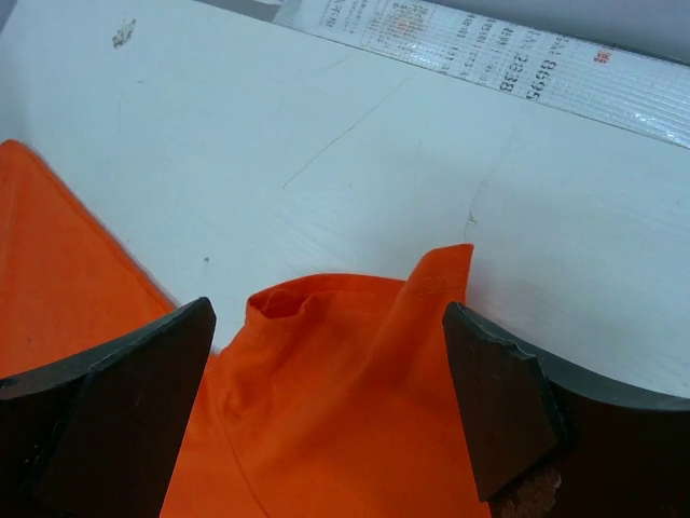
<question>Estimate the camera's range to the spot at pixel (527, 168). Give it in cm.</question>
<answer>approx. 19.9 cm</answer>
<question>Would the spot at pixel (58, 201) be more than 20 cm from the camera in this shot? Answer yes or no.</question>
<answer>yes</answer>
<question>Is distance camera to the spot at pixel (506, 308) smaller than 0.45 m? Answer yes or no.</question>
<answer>yes</answer>
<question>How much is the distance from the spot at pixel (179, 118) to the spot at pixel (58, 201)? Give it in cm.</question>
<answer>approx. 14.8 cm</answer>
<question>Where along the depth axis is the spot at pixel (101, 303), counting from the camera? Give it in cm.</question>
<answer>approx. 31.8 cm</answer>
